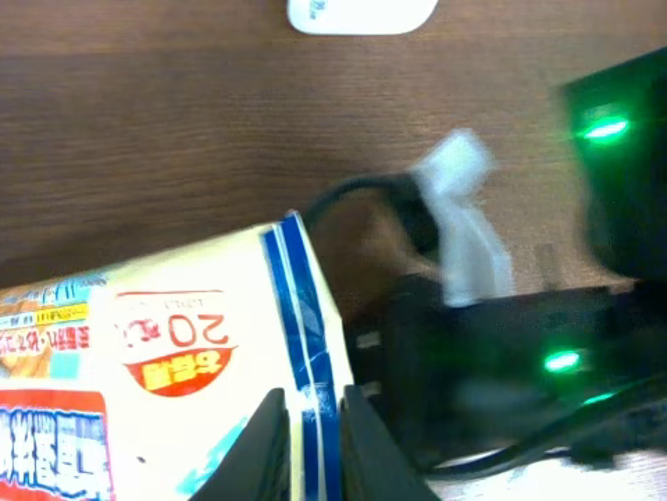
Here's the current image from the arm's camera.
The depth of the spot at (242, 219) is twenty-six centimetres.
The depth of the spot at (493, 45) is thirty-one centimetres.
Given the spot at (662, 266) and the spot at (500, 326), the farther one from the lens is the spot at (500, 326).
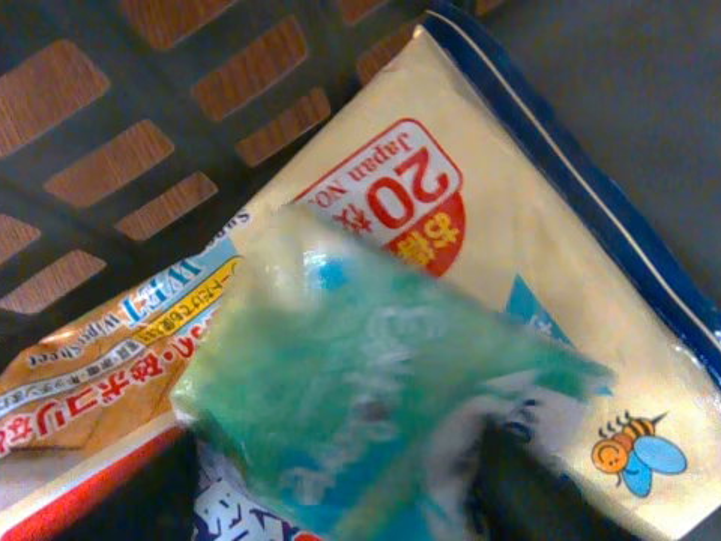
The depth of the spot at (663, 131) is fourteen centimetres.
The depth of the spot at (487, 287) is eleven centimetres.
Given the spot at (526, 154) and the spot at (143, 54), the farther one from the lens is the spot at (526, 154).
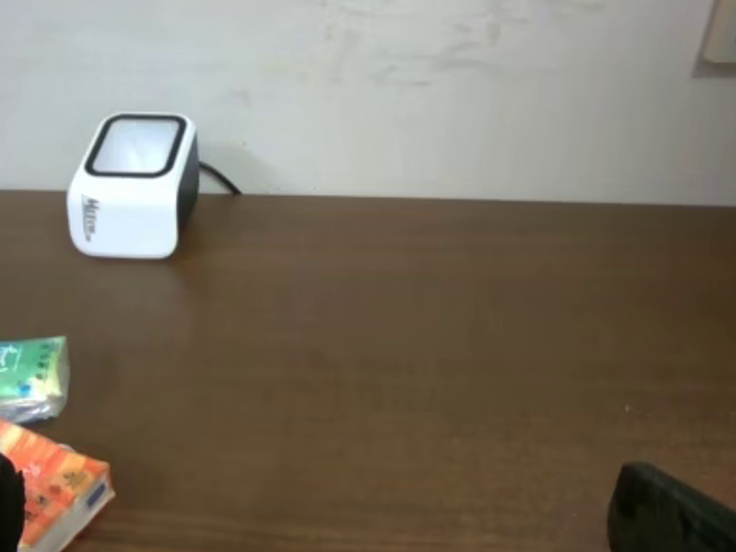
The depth of the spot at (10, 175) is sixty-one centimetres.
The depth of the spot at (42, 444) is twenty-eight centimetres.
Given the spot at (99, 302) and the spot at (38, 38), the farther one from the lens is the spot at (38, 38).
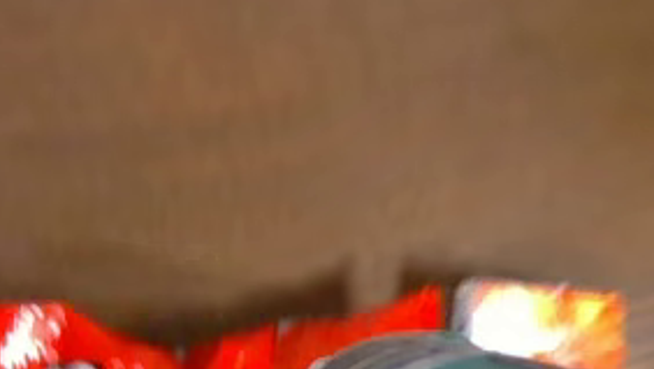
The depth of the spot at (219, 89) is thirty-two centimetres.
The depth of the spot at (82, 293) is twenty-eight centimetres.
Given the spot at (295, 156) and the spot at (177, 367), the farther one from the lens is the spot at (295, 156).
